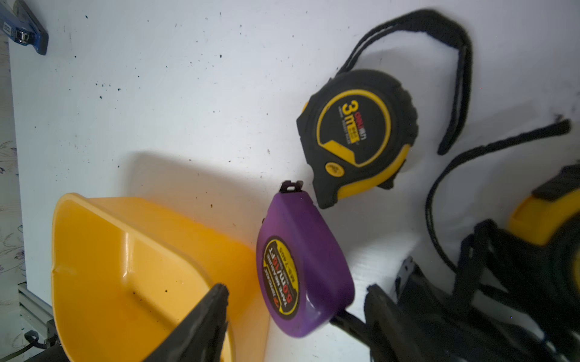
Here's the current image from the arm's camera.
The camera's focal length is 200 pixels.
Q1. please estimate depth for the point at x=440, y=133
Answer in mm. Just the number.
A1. 119

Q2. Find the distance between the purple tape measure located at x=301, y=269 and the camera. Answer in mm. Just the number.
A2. 101

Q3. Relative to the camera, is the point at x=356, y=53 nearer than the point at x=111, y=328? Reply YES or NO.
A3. YES

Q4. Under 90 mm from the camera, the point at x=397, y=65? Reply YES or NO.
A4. NO

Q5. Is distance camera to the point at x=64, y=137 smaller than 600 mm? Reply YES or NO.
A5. YES

